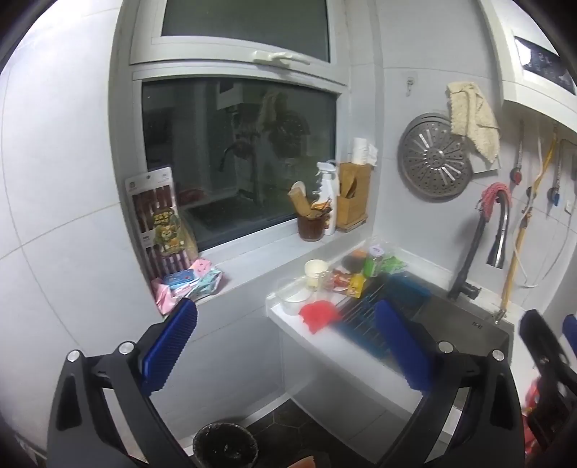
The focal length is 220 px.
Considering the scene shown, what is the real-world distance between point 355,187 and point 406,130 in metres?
0.315

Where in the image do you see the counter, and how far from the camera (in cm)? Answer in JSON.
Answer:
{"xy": [335, 346], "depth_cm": 52.2}

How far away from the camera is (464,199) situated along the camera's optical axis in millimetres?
593

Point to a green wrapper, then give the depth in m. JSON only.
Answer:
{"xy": [393, 263], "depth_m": 0.822}

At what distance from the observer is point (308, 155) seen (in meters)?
0.791

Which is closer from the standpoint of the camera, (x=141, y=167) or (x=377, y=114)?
(x=141, y=167)

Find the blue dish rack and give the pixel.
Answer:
[375,313]

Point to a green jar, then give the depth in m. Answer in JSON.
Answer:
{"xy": [373, 259], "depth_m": 0.712}

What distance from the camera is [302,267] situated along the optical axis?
71.4 centimetres

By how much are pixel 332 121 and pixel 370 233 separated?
1.724 feet

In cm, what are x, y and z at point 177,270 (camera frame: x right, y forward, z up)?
(-29.3, 55.1, -8.2)

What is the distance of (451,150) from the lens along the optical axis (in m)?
0.562

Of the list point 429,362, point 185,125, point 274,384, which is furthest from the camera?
point 274,384

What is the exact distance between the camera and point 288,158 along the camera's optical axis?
2.423ft

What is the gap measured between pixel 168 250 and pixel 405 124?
0.908 meters

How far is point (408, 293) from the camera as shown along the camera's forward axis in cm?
72.7

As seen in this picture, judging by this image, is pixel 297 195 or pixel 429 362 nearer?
pixel 429 362

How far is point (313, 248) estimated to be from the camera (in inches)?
28.55

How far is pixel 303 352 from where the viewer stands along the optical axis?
25.82 inches

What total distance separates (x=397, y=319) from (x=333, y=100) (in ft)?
2.983

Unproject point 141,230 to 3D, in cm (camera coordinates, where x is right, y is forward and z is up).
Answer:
(-33.7, 44.4, 2.4)
